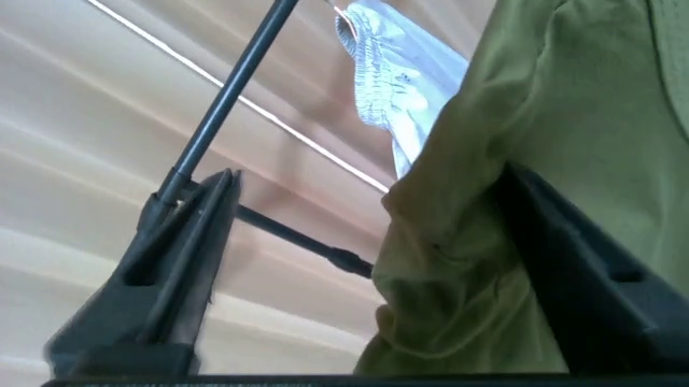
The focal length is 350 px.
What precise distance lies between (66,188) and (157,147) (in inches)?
5.66

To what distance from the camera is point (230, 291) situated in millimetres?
803

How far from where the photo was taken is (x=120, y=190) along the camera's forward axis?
1.879 ft

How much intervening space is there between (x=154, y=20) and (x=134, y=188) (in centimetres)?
26.3

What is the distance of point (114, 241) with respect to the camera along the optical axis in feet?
1.959

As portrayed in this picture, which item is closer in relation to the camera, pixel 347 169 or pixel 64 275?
pixel 64 275

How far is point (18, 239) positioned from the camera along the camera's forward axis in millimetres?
538

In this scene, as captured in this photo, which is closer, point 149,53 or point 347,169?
point 149,53

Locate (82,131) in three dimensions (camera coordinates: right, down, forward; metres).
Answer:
(-0.385, -0.093, 0.525)

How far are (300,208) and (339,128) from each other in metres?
0.195

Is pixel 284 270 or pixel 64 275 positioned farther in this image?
pixel 284 270

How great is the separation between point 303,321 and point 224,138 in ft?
1.813

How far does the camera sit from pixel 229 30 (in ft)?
1.832

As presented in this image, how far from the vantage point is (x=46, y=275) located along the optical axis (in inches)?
22.53

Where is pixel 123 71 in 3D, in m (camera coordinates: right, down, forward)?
(-0.320, -0.181, 0.519)

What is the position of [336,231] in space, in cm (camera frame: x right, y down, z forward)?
(-0.9, 9.2, 86.5)

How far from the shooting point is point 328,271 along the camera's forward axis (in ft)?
3.104

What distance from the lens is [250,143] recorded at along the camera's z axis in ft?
2.207

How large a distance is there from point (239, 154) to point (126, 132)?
0.186 meters

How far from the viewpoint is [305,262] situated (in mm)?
895

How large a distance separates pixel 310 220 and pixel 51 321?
0.503 metres
